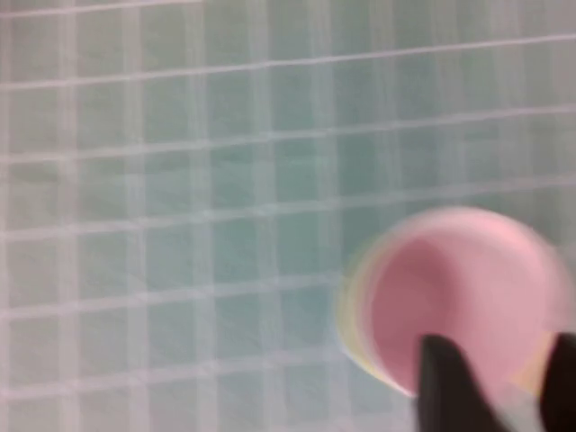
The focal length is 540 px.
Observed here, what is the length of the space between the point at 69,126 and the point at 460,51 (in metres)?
0.26

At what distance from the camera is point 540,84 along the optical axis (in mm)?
375

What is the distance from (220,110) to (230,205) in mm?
64

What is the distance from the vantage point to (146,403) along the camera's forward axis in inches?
13.13

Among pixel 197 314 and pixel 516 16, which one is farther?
pixel 516 16

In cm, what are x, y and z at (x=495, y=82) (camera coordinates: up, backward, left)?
(9.6, -37.3, -14.5)

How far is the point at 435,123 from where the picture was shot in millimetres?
367

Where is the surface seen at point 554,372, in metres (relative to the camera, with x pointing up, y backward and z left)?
(-0.031, -0.113, -0.056)

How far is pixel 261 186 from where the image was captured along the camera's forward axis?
0.35 meters

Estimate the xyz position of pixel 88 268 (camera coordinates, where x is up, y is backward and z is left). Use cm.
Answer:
(-2.9, -34.2, 12.0)

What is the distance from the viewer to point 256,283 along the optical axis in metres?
0.35

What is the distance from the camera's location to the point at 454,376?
93 mm

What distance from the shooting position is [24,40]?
0.36 metres

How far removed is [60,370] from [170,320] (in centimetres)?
7.1

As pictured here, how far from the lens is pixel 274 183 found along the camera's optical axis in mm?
355

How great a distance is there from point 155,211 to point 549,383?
0.898ft

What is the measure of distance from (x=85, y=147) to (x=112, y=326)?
116mm

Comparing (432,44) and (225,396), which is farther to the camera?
(432,44)

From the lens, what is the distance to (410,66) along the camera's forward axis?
1.216ft

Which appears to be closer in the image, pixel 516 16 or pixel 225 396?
pixel 225 396

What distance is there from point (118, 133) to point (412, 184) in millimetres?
195
